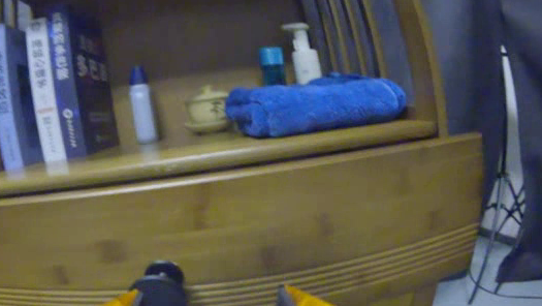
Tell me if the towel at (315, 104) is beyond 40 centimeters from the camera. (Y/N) N.
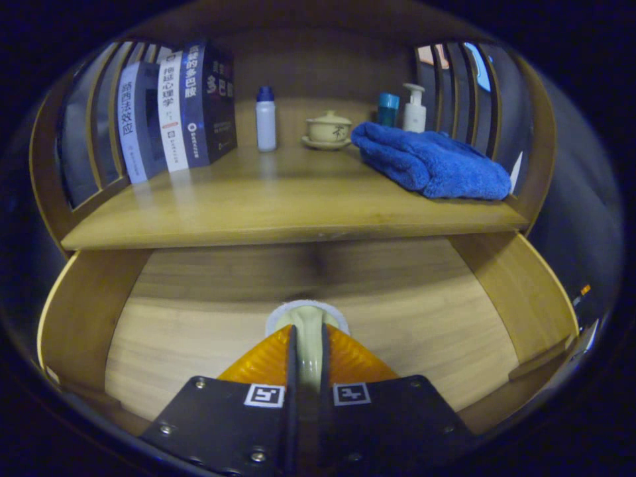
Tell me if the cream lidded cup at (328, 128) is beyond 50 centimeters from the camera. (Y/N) N.
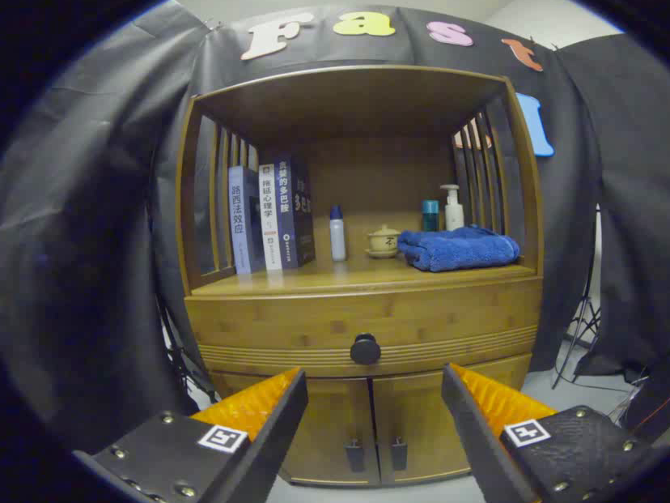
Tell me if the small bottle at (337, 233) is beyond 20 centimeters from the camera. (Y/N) Y.
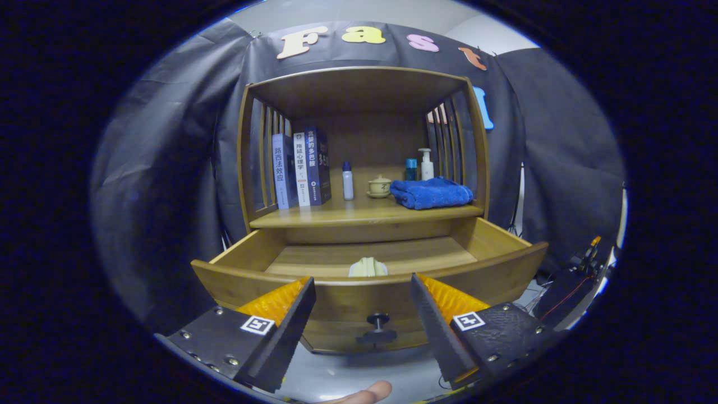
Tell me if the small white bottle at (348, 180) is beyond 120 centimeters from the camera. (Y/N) N.
